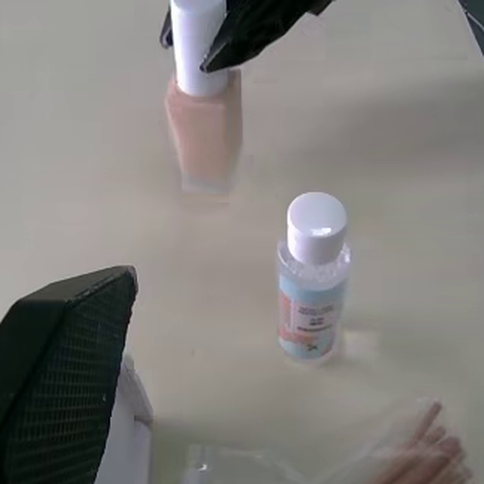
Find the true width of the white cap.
2.2 cm

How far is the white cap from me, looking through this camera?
22.0 cm

